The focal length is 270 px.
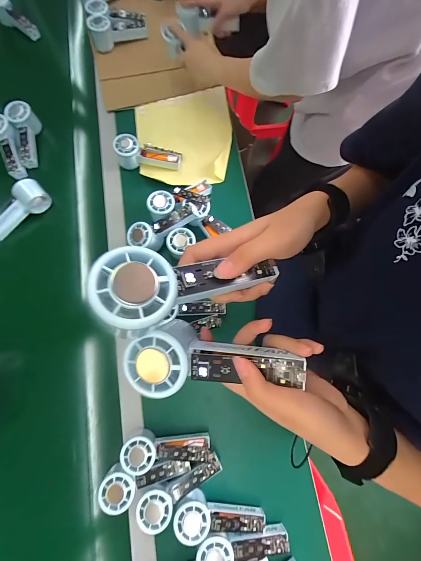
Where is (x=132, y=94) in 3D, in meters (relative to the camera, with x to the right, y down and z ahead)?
(-0.204, -0.487, 0.693)

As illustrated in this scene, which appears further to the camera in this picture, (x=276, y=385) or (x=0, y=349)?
(x=0, y=349)

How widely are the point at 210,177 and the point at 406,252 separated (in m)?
0.51

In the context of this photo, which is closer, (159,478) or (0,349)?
(159,478)

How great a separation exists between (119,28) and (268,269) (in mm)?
838

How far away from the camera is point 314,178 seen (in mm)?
850

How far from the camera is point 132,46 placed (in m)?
0.71

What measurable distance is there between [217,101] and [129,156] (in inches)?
11.96

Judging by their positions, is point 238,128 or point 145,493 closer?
point 145,493

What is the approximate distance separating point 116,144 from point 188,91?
0.821 ft

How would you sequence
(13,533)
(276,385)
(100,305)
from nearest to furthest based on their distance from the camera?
1. (100,305)
2. (276,385)
3. (13,533)

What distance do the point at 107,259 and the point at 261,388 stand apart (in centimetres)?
14.9

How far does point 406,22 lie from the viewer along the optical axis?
16.35 inches

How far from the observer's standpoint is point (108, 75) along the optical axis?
2.289 ft

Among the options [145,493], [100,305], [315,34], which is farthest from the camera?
[145,493]

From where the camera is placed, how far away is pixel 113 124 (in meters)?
0.68

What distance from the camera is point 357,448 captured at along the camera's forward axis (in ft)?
0.73

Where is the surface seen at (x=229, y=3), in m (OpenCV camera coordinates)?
(0.045, -0.661, 0.629)

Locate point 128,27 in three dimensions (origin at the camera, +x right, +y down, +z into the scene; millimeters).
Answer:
(-216, -670, 696)

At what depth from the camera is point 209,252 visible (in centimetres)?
23.3

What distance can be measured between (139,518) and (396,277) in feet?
1.68

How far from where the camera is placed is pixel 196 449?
0.48 m

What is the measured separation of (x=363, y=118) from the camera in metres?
0.57
